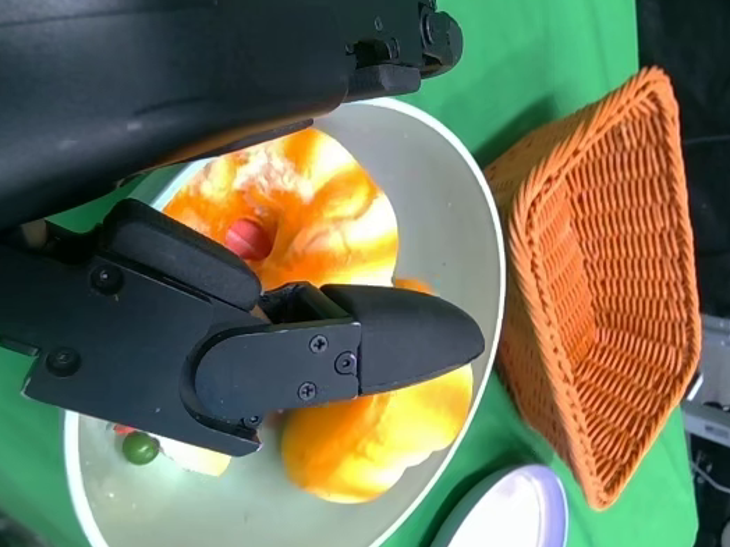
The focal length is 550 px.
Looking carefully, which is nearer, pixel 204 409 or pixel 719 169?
pixel 204 409

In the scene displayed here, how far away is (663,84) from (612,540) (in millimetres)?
536

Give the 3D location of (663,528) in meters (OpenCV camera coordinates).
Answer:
(0.412, 0.352, 0.759)

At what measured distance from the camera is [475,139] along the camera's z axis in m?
0.381

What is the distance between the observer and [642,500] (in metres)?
0.695

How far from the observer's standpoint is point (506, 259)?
31.3 cm

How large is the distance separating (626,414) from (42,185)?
0.507 metres

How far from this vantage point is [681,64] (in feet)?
2.602

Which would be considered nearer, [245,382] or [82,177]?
[82,177]

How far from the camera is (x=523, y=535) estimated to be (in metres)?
0.506

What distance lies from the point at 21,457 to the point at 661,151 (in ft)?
1.451

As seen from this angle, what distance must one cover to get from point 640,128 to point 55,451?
16.59 inches

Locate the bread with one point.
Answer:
[365,439]

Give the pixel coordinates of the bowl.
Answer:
(456,223)

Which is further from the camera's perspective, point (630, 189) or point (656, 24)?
point (656, 24)

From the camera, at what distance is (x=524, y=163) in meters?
0.344

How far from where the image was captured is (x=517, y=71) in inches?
15.57

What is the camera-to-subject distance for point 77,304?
81 millimetres

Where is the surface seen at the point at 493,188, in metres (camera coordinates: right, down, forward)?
(0.083, -0.055, 0.349)
